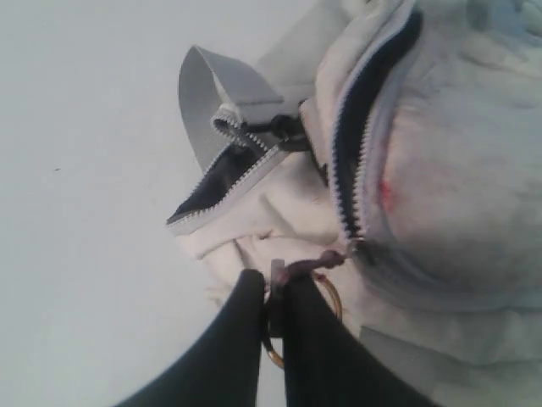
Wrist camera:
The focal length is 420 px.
point (x=140, y=122) range from camera (m) = 0.362
point (x=163, y=281) depth value (m) = 0.316
farther from lens, point (x=91, y=105) or point (x=161, y=393) = point (x=91, y=105)
estimated depth of point (x=170, y=30) (m) = 0.396
larger camera distance point (x=274, y=303) or point (x=15, y=186) = point (x=15, y=186)
3D dist point (x=170, y=30) to point (x=140, y=122) (m) = 0.099
